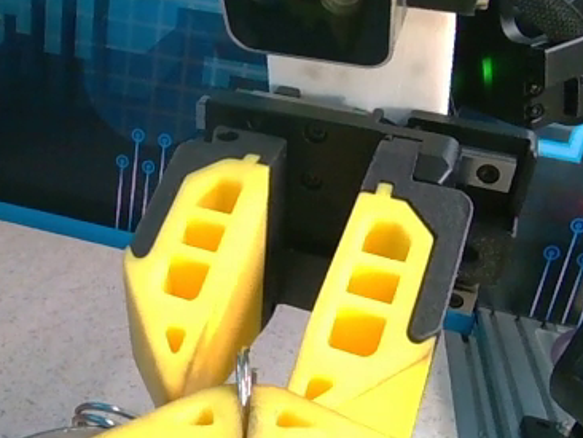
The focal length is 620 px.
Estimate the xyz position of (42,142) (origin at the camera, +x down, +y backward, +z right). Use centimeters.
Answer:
(-10.3, -80.9, -33.7)

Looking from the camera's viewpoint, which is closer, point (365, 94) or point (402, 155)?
point (402, 155)

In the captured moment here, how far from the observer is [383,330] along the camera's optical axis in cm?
12.9

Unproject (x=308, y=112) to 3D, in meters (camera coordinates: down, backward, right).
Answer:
(-0.029, -0.167, 0.004)

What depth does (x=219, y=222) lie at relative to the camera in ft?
0.477

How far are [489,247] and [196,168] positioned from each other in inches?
3.24

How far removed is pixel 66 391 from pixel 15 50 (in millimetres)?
481

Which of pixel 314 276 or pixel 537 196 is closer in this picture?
pixel 314 276

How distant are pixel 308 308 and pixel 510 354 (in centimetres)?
55.1

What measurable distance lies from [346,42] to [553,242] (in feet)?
2.177

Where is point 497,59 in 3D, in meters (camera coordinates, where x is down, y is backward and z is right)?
(-0.061, -0.242, 0.078)

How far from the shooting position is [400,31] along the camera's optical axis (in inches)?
5.93

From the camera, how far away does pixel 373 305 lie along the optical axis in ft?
0.430

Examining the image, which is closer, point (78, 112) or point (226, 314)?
point (226, 314)

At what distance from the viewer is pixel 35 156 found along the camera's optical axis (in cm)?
81.8

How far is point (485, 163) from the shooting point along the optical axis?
0.551 ft

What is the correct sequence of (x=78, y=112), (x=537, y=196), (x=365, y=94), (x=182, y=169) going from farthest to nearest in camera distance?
(x=78, y=112)
(x=537, y=196)
(x=365, y=94)
(x=182, y=169)

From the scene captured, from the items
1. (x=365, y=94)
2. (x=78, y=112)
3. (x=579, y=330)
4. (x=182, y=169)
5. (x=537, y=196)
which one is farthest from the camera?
(x=78, y=112)

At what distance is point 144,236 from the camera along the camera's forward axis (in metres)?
0.143

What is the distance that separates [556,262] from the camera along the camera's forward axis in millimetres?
748

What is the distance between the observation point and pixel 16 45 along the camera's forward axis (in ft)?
2.517

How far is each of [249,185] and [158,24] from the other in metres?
0.642

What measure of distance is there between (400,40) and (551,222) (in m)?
0.636
